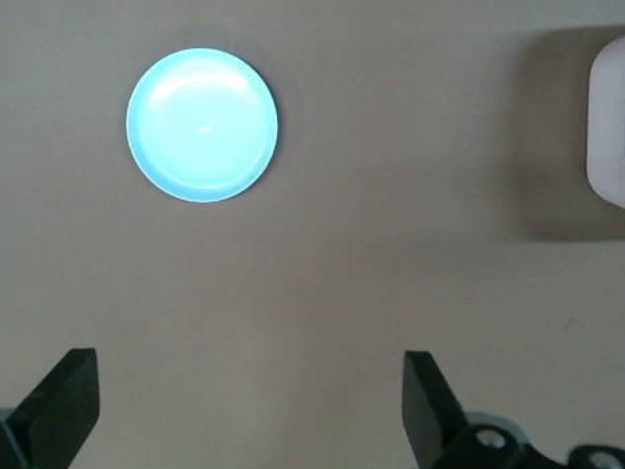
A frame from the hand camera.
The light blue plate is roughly 185 mm across.
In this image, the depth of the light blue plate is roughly 637 mm.
